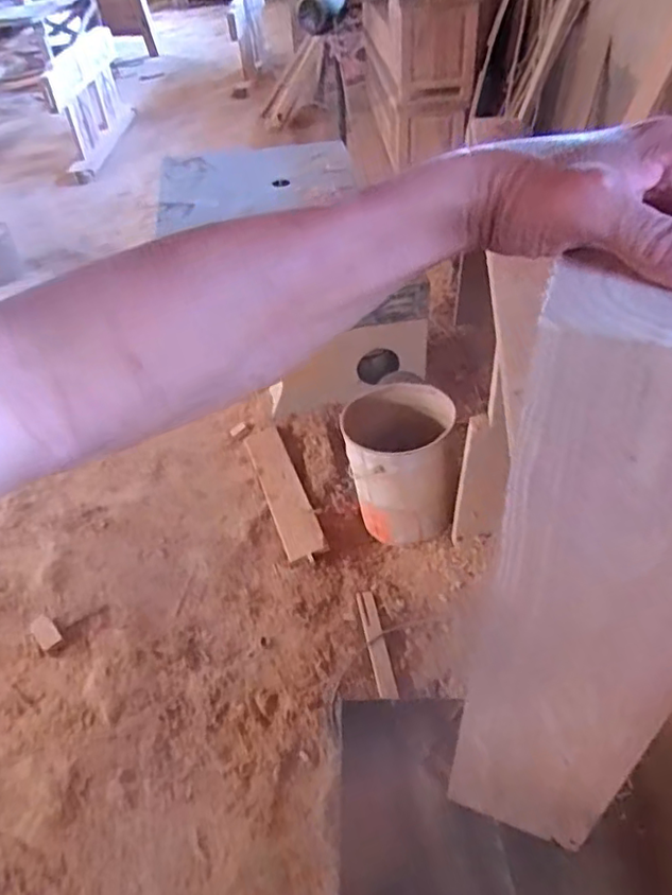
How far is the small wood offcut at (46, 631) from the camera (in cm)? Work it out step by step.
Edges: (35, 618), (55, 648)
Physical span: about 9.5 cm
Apparent span = sqrt((55 - 35)^2 + (648 - 618)^2) = 36 px
Focal length: about 640 px
Distance = focal length * physical span / apparent span = 640 * 9.5 / 36 = 168.9 cm
